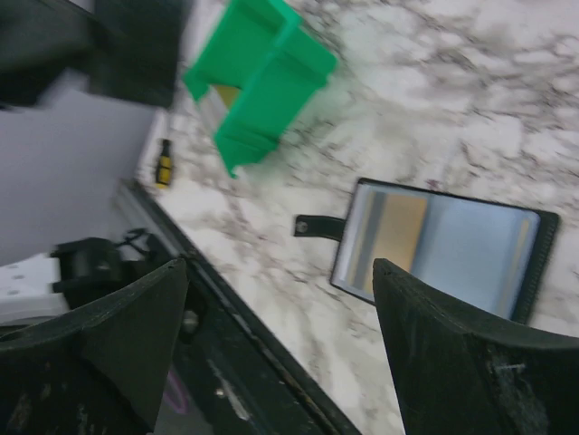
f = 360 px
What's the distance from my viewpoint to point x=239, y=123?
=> 14.0 inches
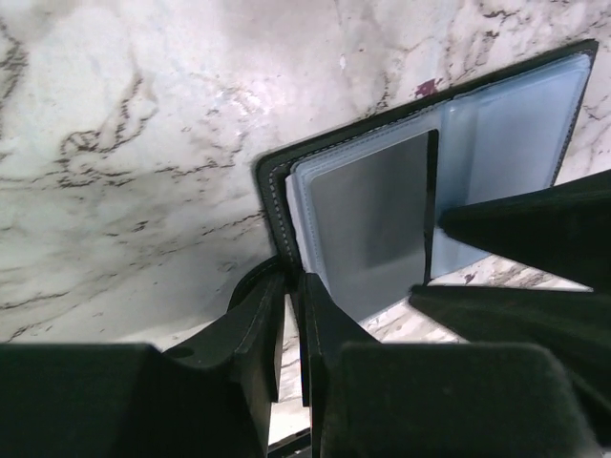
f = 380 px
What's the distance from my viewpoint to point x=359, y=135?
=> 5.0 inches
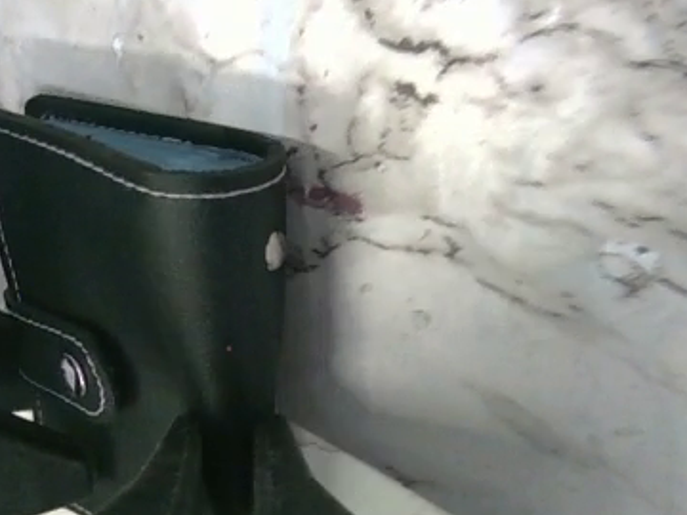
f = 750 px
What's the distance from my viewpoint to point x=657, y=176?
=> 3.9 inches
